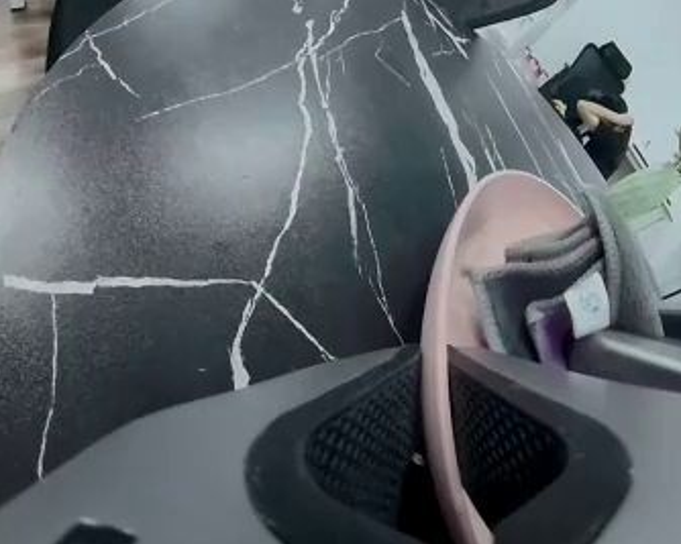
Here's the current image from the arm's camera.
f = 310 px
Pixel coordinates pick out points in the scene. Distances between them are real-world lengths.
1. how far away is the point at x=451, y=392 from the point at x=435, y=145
The distance is about 14.7 cm.
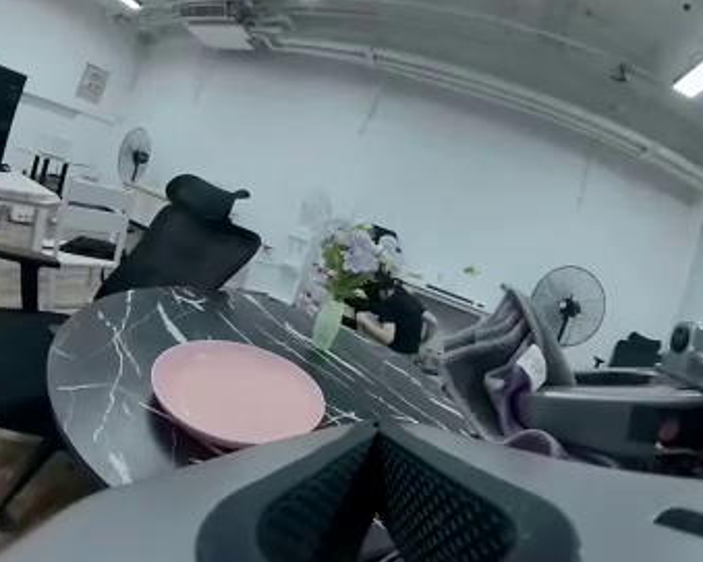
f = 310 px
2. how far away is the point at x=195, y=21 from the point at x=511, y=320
The distance is about 490.2 cm.
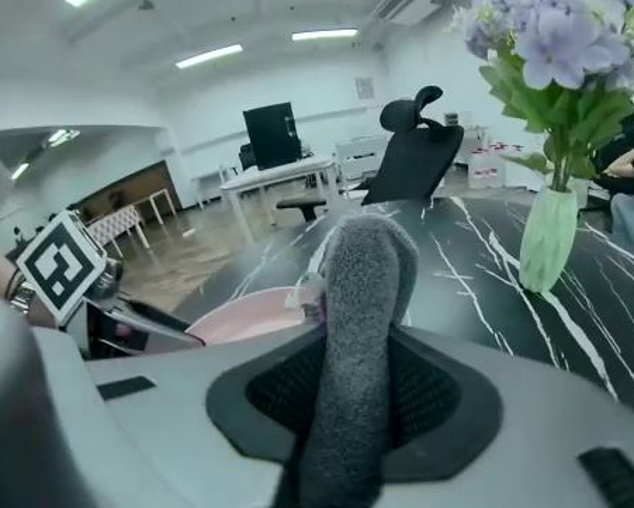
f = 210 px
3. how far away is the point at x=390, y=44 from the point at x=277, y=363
The distance is about 614.2 cm.
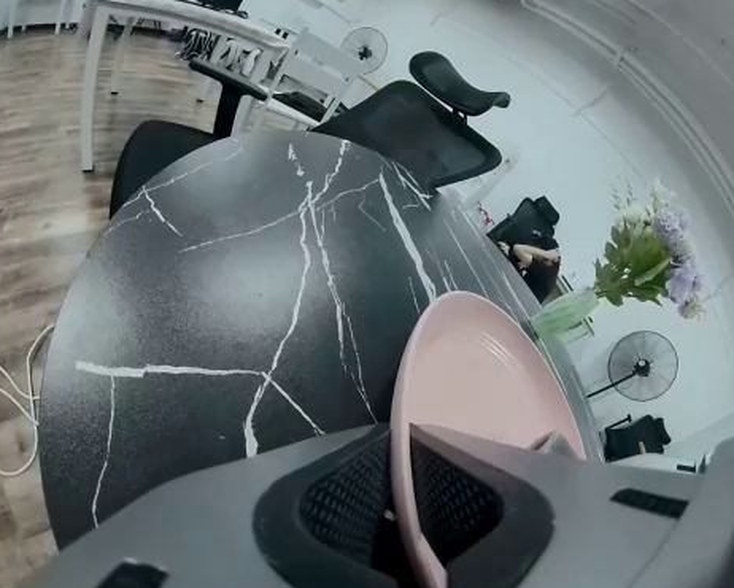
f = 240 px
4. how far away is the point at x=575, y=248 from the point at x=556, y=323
The distance is about 255.0 cm.
